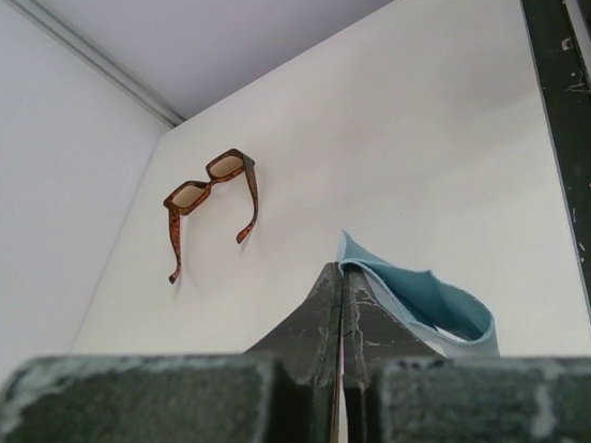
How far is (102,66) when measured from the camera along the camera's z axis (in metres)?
0.876

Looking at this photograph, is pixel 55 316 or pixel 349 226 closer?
pixel 349 226

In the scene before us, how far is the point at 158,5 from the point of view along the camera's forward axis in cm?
77.1

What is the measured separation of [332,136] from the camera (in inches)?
22.04

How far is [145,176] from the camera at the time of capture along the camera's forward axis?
89.8cm

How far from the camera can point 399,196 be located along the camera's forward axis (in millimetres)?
433

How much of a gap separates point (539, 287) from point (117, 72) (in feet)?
2.723

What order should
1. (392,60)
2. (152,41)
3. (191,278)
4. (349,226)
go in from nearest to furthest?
(349,226) → (392,60) → (191,278) → (152,41)

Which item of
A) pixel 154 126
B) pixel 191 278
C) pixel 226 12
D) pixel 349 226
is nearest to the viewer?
pixel 349 226

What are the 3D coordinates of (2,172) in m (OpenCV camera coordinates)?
(-0.421, -0.071, 0.719)

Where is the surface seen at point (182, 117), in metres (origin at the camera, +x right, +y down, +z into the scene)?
(-0.226, -0.213, 0.974)

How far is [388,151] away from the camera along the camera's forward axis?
0.478 m

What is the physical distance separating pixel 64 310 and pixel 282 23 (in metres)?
0.558

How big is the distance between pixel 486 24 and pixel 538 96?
141 millimetres

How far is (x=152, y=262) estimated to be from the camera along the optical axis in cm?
69.5

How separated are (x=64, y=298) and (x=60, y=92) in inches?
13.51

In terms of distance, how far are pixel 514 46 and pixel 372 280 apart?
408 mm

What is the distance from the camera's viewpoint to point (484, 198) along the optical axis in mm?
368

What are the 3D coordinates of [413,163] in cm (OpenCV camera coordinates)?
(11.7, -5.7, 44.4)

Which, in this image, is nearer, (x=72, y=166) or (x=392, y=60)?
(x=392, y=60)

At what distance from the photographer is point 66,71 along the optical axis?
2.742 feet

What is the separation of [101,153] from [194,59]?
0.232 m

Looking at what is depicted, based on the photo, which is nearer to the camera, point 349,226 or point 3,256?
point 349,226
